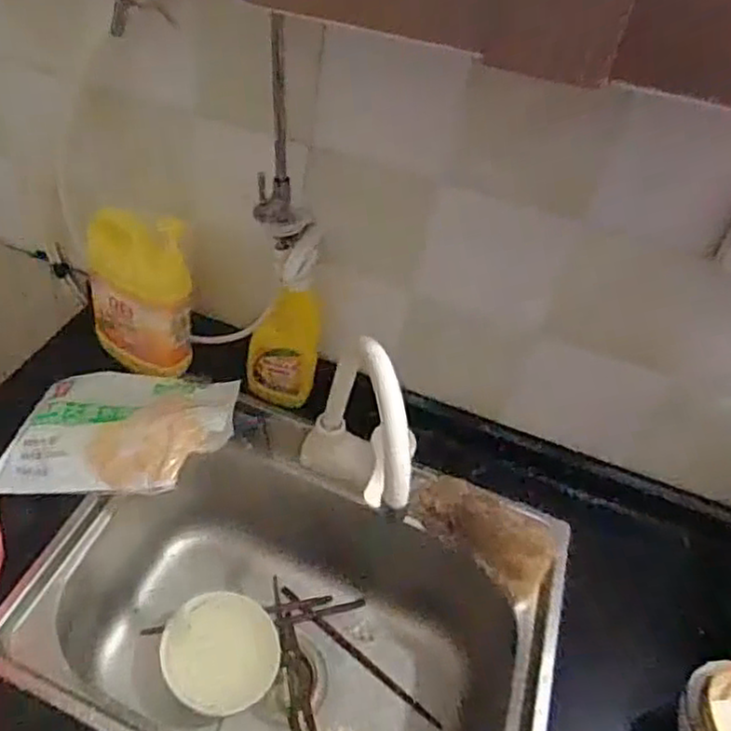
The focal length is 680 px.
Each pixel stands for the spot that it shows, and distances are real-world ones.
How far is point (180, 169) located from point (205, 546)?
505 mm

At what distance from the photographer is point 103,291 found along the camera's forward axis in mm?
806

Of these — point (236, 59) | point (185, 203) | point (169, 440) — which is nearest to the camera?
point (236, 59)

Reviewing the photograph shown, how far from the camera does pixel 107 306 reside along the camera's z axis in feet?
2.679

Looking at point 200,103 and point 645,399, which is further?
point 645,399

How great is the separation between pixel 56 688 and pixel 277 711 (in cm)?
29.4

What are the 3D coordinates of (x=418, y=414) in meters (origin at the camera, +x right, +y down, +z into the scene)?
(0.066, 0.062, 0.903)

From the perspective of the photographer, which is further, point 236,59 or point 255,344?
point 255,344

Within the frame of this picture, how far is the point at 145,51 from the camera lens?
69.6cm

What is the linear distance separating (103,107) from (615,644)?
2.726 feet

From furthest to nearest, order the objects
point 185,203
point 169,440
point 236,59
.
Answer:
1. point 185,203
2. point 169,440
3. point 236,59

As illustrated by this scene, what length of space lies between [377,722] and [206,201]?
65.5 centimetres

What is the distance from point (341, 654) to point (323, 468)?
0.242m

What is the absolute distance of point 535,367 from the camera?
0.851 m

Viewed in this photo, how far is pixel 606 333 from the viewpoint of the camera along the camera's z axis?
2.645 feet

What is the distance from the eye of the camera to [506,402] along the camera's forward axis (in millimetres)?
881

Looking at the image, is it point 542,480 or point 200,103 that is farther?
point 542,480

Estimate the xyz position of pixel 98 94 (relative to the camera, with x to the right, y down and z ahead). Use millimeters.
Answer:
(-316, -320, 749)

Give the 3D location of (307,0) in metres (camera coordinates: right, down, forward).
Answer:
(-0.048, -0.301, 0.535)

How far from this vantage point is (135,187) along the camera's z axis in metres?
0.831

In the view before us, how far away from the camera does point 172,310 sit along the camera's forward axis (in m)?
0.806

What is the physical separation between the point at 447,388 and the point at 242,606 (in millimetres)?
368

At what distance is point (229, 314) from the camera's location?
896 mm
